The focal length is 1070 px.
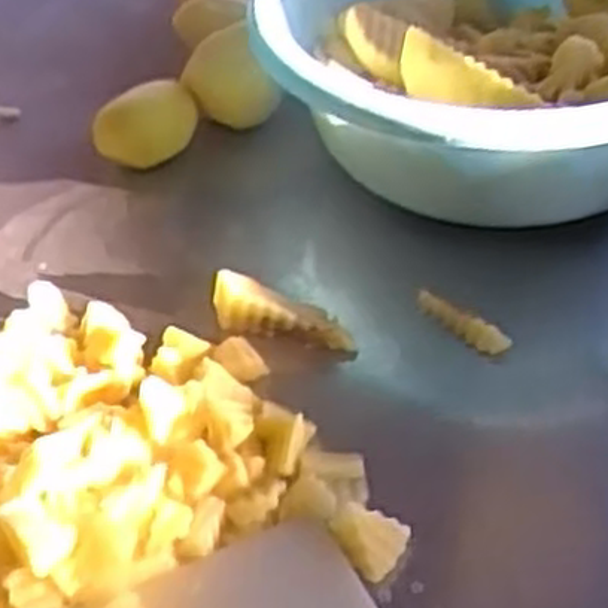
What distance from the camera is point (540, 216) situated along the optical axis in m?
0.554

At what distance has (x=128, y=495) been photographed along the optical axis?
43.9cm

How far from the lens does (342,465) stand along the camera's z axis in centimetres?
46.5

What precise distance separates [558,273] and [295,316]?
0.148m

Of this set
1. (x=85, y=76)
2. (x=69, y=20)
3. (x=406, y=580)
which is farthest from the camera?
(x=69, y=20)

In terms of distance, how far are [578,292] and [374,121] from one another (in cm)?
15.2

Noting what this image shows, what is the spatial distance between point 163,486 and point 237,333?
114mm

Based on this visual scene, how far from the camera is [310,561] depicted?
0.430m

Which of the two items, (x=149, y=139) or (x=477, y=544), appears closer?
(x=477, y=544)

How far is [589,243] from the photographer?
0.565m

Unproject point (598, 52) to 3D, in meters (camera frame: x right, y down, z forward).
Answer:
(0.155, -0.132, 0.570)

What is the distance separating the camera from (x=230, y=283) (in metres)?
0.529

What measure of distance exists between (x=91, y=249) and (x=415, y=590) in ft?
0.897

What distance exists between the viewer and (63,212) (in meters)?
0.620

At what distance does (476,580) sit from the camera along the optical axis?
429 millimetres

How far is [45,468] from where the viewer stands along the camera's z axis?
0.443 m

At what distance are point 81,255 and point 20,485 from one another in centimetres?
18.1

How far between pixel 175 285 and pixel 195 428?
11.4 cm

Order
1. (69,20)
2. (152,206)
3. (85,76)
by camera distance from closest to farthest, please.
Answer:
1. (152,206)
2. (85,76)
3. (69,20)

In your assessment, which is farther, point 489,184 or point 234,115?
point 234,115

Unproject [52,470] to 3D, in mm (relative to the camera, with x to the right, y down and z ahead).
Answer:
(-104, 69, 443)

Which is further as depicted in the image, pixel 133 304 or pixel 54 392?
pixel 133 304

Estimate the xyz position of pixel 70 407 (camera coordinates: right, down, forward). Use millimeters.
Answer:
(-104, 46, 477)
